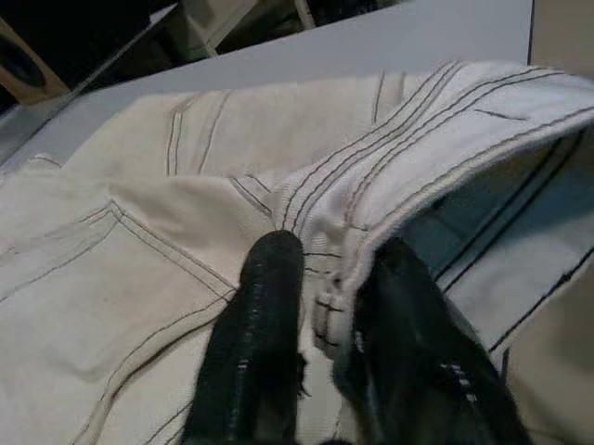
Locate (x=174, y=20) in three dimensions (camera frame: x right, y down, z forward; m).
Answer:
(-0.286, -0.470, 0.870)

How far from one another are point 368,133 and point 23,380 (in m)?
0.168

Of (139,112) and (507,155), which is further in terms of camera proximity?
(139,112)

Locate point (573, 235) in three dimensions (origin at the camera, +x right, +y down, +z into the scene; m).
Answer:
(0.064, 0.003, 0.087)

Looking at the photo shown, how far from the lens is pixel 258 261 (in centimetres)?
7.6

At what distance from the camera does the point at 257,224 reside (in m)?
0.146

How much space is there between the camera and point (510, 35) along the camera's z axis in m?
0.250

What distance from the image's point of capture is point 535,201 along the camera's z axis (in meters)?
0.093

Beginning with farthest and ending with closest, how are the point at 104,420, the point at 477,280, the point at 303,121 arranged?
1. the point at 303,121
2. the point at 104,420
3. the point at 477,280

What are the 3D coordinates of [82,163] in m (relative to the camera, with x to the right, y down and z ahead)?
(-0.159, -0.044, 0.278)

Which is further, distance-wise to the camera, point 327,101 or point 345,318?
point 327,101

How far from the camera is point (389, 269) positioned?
7.1cm

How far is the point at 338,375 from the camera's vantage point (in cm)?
7.8

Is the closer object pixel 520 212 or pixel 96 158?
pixel 520 212

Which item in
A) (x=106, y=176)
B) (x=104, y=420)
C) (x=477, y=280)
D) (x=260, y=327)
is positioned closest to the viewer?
(x=260, y=327)

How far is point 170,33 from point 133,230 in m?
0.824

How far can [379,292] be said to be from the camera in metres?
0.071

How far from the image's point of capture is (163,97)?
263mm

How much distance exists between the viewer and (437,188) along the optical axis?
0.075 m

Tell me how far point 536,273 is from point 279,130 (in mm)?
134

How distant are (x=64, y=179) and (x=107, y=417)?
207mm

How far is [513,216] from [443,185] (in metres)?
0.034

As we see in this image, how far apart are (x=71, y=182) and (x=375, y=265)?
0.270 metres
